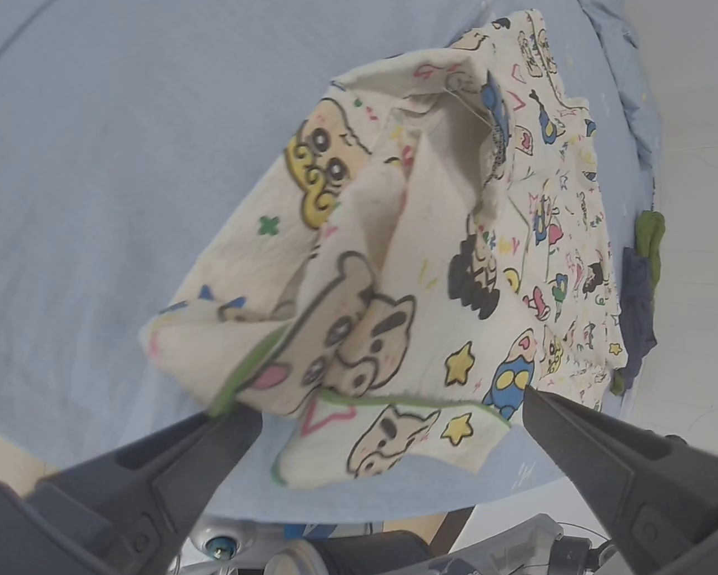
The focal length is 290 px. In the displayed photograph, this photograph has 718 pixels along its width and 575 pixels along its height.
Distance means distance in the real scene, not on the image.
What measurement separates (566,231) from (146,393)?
343 mm

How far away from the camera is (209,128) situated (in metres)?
0.091

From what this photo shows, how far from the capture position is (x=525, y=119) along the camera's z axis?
17.0 cm

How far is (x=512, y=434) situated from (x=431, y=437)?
14.1 centimetres

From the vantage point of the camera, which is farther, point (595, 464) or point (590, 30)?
point (590, 30)

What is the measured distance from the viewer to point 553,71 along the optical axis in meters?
0.220

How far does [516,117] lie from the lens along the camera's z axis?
0.162 meters

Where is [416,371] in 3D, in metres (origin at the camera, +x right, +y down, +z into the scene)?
(0.022, 0.034, 0.112)

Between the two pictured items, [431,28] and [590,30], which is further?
[590,30]

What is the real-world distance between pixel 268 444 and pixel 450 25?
0.868 ft

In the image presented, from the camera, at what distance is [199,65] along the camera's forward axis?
3.28 inches

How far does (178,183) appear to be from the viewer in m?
0.089

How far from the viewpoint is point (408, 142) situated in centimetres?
10.2

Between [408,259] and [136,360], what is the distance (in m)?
0.102

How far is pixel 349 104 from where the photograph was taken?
0.108 metres

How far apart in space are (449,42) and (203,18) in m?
0.148

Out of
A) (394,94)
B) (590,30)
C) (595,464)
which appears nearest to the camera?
(595,464)

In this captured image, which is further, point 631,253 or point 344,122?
point 631,253

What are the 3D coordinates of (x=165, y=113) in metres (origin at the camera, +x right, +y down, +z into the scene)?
(-0.071, -0.059, 0.082)

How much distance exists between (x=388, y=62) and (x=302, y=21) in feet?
0.150

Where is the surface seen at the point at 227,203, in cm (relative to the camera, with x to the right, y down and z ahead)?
(-4.9, -3.0, 9.9)

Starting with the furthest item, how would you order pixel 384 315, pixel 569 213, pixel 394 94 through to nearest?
pixel 569 213, pixel 394 94, pixel 384 315

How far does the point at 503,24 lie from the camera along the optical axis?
0.160 m
